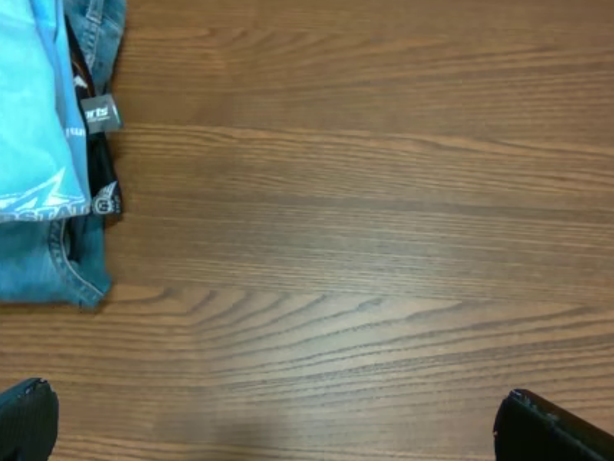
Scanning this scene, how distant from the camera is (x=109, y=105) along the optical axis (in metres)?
0.383

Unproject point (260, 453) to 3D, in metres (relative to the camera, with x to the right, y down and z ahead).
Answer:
(-0.036, 0.169, 0.347)

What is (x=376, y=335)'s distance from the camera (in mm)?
387

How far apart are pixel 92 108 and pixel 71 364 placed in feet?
0.686

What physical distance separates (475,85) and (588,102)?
0.383ft

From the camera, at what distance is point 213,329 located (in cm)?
37.8

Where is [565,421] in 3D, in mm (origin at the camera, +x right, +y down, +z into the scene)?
(42, 31, 77)

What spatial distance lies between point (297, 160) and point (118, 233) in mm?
176

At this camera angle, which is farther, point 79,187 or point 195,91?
point 195,91

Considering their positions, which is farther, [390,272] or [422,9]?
[422,9]

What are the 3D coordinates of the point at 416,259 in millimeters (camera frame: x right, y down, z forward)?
(96, 25, 415)

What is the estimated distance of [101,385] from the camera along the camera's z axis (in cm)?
35.4

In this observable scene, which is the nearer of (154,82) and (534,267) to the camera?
(534,267)

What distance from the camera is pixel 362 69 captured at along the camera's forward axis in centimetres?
48.7

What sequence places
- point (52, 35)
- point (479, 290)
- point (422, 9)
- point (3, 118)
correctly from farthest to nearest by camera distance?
point (422, 9), point (479, 290), point (52, 35), point (3, 118)

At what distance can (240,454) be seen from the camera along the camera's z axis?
0.345 meters

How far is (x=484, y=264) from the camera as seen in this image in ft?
1.370

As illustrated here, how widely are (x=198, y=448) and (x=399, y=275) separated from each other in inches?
8.46

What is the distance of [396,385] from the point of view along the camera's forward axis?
1.226 ft

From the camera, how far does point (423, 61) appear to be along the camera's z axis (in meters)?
0.496

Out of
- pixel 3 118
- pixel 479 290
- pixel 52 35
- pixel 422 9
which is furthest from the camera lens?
pixel 422 9

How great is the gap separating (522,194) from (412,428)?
0.780 feet

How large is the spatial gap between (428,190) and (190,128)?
23.3 centimetres
